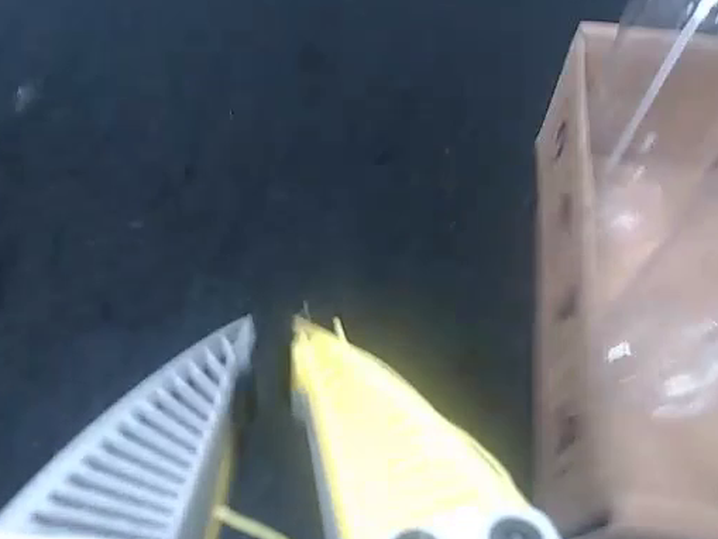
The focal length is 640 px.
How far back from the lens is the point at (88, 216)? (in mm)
About 230 mm
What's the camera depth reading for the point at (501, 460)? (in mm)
About 189 mm
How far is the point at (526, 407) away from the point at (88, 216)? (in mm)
About 164 mm
